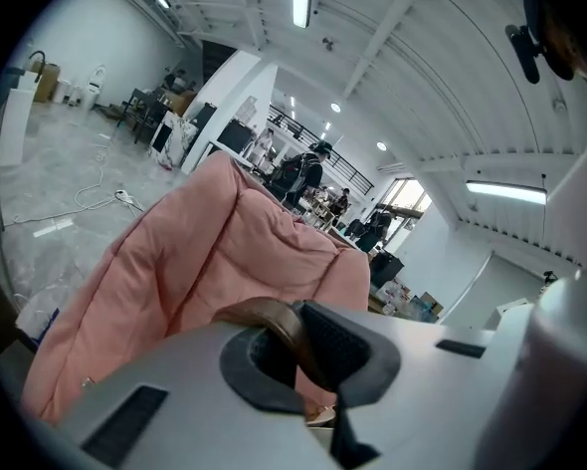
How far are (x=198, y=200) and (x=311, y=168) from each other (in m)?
1.422

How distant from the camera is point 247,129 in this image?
2.264 m

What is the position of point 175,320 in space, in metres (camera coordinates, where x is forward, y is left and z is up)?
(0.276, 0.276, -0.200)

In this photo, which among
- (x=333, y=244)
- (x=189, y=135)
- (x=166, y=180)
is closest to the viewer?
(x=333, y=244)

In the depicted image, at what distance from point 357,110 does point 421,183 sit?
186.4 cm

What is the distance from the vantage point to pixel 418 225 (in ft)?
11.798

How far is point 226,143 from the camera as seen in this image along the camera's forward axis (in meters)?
2.264

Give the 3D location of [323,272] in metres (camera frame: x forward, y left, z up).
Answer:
(0.483, -0.100, -0.124)

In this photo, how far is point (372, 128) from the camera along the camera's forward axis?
2012 millimetres

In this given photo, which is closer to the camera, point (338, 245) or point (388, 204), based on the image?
point (338, 245)

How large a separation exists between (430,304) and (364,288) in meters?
3.254

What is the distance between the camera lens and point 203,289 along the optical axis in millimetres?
330

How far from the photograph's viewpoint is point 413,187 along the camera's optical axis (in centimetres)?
399.2

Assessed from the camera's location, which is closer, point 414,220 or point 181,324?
point 181,324

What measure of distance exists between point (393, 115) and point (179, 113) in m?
3.815

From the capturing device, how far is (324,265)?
47.8 centimetres

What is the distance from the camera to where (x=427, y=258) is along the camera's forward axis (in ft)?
9.521

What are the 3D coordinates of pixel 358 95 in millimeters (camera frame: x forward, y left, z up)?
(1787, -1061, 2321)

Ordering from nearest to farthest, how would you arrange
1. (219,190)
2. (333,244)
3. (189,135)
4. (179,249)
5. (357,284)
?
(179,249) < (219,190) < (357,284) < (333,244) < (189,135)

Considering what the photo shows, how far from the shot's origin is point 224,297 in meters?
0.355

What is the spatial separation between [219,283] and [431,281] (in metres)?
4.014

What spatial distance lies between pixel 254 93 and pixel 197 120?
1.204m

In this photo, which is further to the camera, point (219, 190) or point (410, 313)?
point (410, 313)
